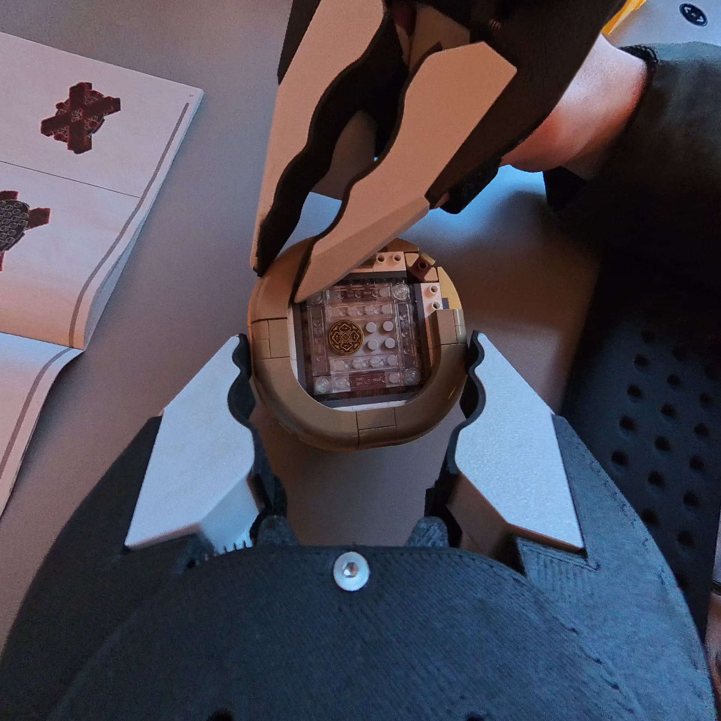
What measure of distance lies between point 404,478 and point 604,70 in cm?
22.4

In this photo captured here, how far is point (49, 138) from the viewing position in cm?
18.9

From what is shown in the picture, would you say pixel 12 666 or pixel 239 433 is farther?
pixel 239 433

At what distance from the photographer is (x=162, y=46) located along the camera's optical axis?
220 mm

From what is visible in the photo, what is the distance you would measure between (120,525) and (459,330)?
0.128 metres

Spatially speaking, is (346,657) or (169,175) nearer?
(346,657)

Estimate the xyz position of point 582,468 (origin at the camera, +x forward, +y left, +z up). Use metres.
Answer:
(0.071, -0.052, -0.025)

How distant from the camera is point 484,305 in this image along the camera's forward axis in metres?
0.207

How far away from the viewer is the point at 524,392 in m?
0.094

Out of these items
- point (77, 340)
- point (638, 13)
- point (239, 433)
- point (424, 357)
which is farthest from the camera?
point (638, 13)

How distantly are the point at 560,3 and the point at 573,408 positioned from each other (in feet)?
0.589

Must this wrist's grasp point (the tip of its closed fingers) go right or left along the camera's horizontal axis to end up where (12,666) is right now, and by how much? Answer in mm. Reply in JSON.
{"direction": "left", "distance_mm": 50}

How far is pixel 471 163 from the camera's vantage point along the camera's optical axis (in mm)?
94

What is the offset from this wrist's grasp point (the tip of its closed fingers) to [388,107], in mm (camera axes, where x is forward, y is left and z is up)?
(-27, -12, 91)

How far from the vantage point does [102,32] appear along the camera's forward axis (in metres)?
0.215

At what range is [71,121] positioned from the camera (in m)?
0.194

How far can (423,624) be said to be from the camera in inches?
1.74

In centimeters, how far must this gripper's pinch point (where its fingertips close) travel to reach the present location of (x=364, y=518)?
10.0

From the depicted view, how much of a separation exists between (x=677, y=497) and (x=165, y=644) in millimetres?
242

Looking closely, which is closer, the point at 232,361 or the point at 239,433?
the point at 239,433

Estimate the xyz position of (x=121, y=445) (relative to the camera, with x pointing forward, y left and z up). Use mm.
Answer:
(155, 122, -44)

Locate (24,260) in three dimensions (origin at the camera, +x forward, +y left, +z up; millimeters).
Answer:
(165, 183, 55)

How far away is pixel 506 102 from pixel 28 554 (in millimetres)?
260

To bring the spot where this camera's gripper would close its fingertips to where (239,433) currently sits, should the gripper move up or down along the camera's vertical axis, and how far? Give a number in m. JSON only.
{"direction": "down", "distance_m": 0.034}

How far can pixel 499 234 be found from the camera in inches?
8.80

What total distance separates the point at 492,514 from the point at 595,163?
0.217 meters

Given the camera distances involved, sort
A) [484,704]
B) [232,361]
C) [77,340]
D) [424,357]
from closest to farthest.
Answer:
[484,704] → [232,361] → [424,357] → [77,340]
